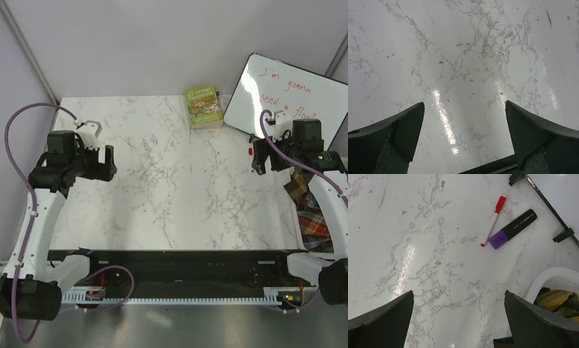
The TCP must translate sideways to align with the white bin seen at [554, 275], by 138 mm right.
